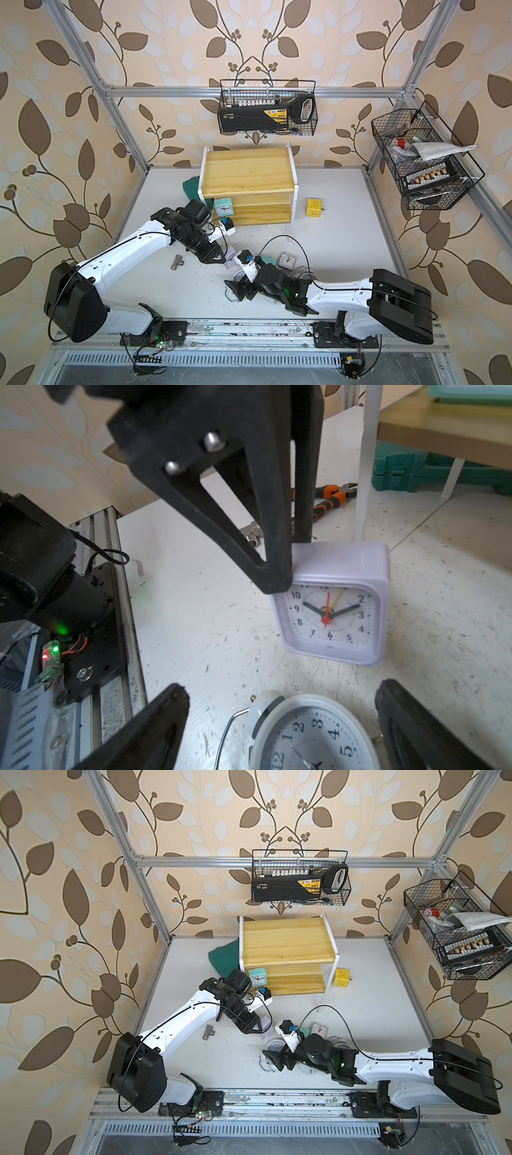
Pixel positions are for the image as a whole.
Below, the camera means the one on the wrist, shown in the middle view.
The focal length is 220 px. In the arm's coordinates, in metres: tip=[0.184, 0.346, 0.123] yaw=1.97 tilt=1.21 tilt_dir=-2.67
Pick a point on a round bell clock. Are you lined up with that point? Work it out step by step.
Round bell clock: at (311, 738)
Going straight down, the gripper lands at: (297, 728)
Error right in the image ~ 0.008 m
Error up in the image ~ -0.006 m
Image right, in the arm's axes = (cos(yaw), sin(yaw)) = (cos(1.97), sin(1.97)) = (-0.389, 0.921)
Image up, in the arm's axes = (-sin(yaw), cos(yaw)) = (-0.921, -0.389)
Move = error right * image right + error up * image up = 0.008 * (-0.389, 0.921) + (-0.006) * (-0.921, -0.389) = (0.002, 0.010) m
New position = tip + move = (0.184, 0.346) + (0.002, 0.010) = (0.186, 0.356) m
Distance to move = sqrt(0.002**2 + 0.010**2) = 0.010 m
Lined up (within 0.02 m)? 0.010 < 0.02, so yes
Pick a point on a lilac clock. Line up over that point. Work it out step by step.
Lilac clock: at (334, 612)
Going straight down, the gripper lands at: (297, 728)
Error right in the image ~ 0.030 m
Error up in the image ~ 0.037 m
Image right, in the arm's axes = (cos(yaw), sin(yaw)) = (cos(1.97), sin(1.97)) = (-0.389, 0.921)
Image up, in the arm's axes = (-sin(yaw), cos(yaw)) = (-0.921, -0.389)
Move = error right * image right + error up * image up = 0.030 * (-0.389, 0.921) + 0.037 * (-0.921, -0.389) = (-0.046, 0.013) m
New position = tip + move = (0.184, 0.346) + (-0.046, 0.013) = (0.138, 0.359) m
Distance to move = sqrt((-0.046)**2 + 0.013**2) = 0.048 m
Lined up before the move (within 0.02 m)? 0.048 >= 0.02, so no
